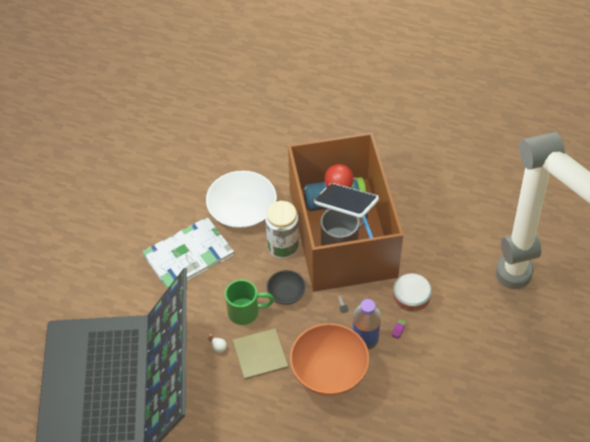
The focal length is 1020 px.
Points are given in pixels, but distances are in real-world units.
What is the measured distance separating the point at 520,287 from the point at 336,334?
0.440m

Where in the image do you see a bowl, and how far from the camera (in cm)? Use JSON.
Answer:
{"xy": [286, 286], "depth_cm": 233.8}

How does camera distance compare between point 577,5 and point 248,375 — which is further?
point 577,5

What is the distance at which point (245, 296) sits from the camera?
2314 millimetres

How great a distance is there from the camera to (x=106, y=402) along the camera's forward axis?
2164 millimetres

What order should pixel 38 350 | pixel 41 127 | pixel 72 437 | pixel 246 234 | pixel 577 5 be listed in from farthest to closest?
1. pixel 577 5
2. pixel 41 127
3. pixel 246 234
4. pixel 38 350
5. pixel 72 437

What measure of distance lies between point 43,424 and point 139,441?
0.208 metres

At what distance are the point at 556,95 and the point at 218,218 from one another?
95.5 centimetres

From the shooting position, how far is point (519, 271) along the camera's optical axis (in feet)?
7.527

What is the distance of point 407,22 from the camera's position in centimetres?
284.9

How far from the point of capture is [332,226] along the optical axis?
2419 millimetres

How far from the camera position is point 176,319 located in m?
2.108

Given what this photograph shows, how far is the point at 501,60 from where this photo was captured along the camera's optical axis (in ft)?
9.043

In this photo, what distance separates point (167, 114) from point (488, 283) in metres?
0.936

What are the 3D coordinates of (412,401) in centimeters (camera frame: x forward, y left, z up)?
(216.7, -24.9, -38.3)

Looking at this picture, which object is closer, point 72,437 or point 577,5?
point 72,437

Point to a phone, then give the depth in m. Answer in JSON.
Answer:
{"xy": [346, 200], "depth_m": 2.297}

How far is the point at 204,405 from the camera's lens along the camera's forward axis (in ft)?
7.122

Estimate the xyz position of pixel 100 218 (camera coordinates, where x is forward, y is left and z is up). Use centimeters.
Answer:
(246.7, 47.0, 0.6)
